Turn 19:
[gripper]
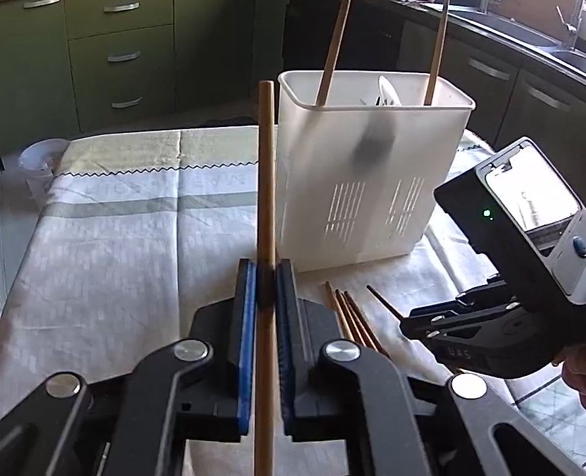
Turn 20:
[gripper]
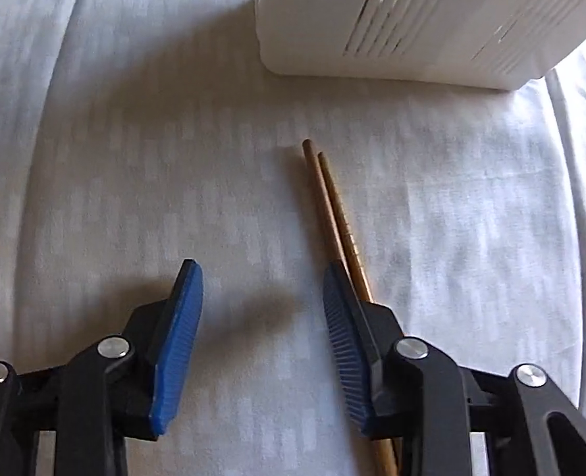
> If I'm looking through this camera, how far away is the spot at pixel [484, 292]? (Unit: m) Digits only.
0.149
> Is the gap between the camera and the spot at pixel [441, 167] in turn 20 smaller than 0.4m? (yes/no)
yes
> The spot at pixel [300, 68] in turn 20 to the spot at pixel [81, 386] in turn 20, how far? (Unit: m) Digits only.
0.130
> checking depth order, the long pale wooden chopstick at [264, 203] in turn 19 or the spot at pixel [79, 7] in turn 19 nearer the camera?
long pale wooden chopstick at [264, 203] in turn 19
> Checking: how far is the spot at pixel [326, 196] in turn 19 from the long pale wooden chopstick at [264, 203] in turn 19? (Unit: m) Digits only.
0.163
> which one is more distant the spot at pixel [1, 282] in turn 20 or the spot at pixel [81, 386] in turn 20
spot at pixel [1, 282] in turn 20
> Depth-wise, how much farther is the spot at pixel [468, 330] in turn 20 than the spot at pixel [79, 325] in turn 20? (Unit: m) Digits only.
0.021
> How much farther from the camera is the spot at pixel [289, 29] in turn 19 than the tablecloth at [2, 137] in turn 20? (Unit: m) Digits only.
1.377
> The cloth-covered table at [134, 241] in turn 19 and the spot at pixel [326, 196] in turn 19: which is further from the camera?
cloth-covered table at [134, 241] in turn 19
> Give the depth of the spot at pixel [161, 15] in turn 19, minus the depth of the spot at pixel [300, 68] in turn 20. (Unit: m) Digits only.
1.305
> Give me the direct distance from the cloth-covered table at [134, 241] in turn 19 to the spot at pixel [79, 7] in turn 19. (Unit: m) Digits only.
1.416
